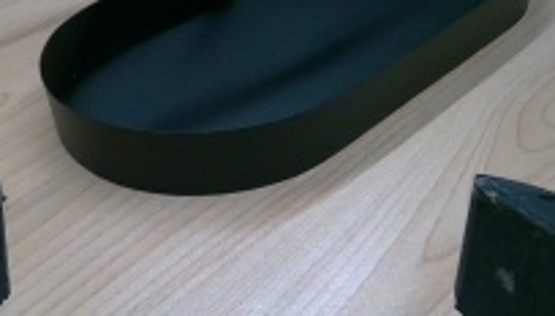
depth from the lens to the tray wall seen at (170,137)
The depth is 21.5 cm.

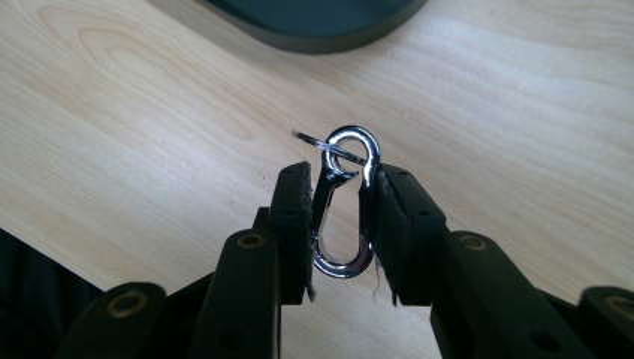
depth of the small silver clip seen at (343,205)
The depth is 18.8 cm.

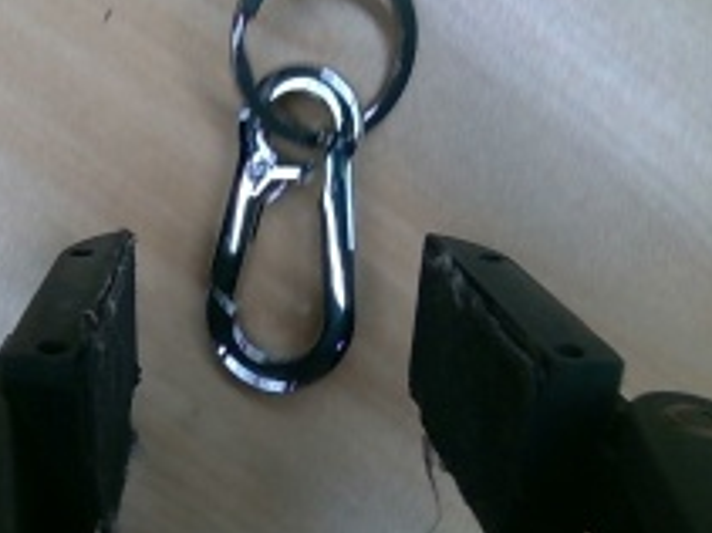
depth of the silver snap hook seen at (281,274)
The depth is 11.7 cm.

